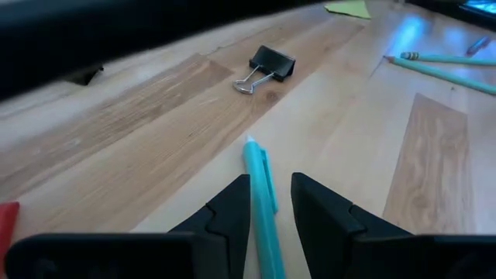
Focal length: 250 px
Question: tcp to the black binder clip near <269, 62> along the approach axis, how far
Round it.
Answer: ~12 cm

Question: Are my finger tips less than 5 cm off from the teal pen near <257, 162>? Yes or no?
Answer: yes

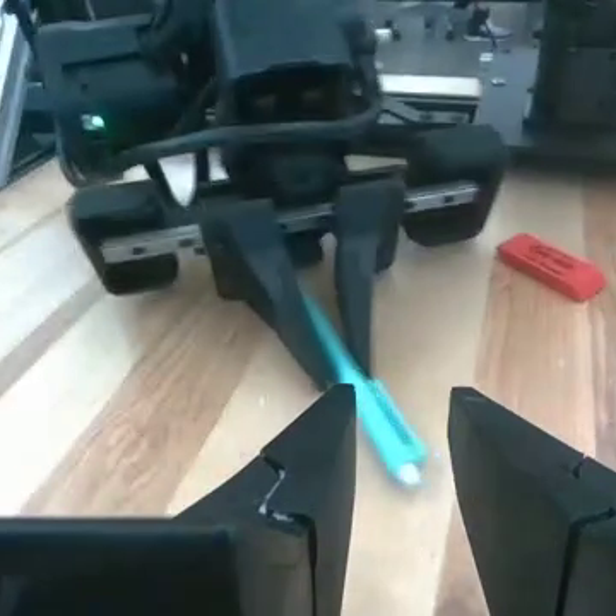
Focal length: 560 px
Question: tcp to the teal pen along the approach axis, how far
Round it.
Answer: ~6 cm

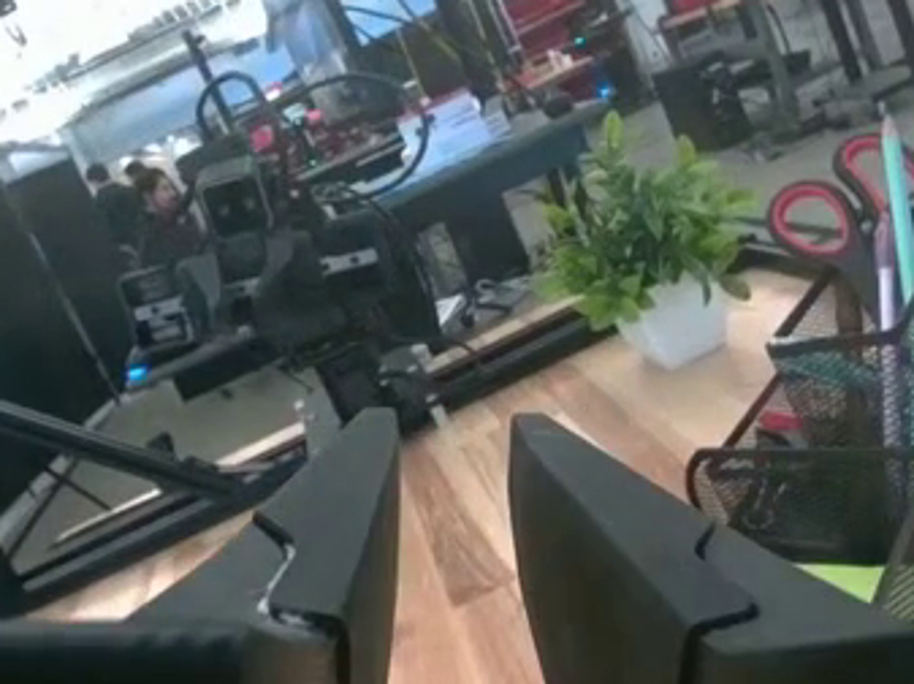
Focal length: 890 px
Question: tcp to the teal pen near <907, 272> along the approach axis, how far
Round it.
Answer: ~27 cm

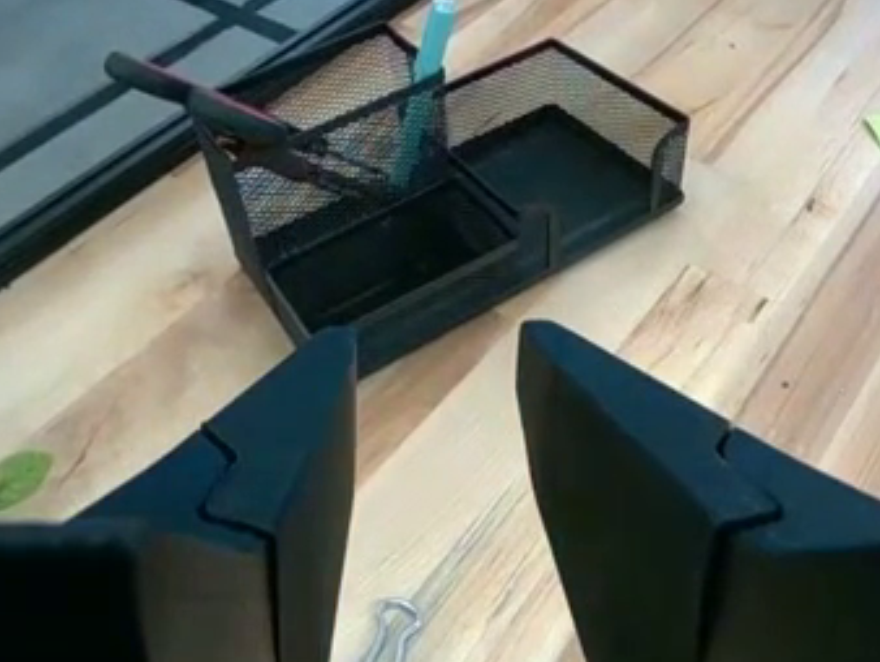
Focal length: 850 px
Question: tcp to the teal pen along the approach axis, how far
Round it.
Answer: ~25 cm

